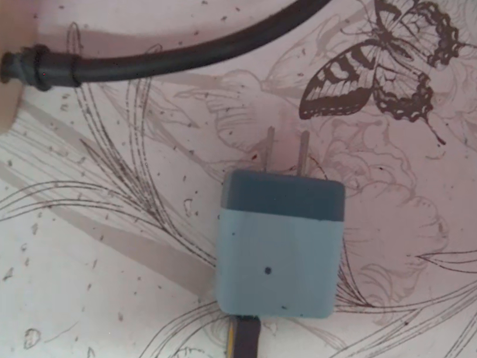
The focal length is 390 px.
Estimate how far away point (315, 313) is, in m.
0.134
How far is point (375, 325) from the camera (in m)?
0.165
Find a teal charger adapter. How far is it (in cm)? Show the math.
Location: (279, 250)
Edges: (219, 220), (343, 227)
Apparent size = √((343 − 219)² + (227 − 220)²) = 124 px
Physical size ≈ 4.2 cm
Distance from the camera = focal length × physical size ÷ apparent size = 390 × 4.2 ÷ 124 = 13.2 cm
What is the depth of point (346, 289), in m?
0.163
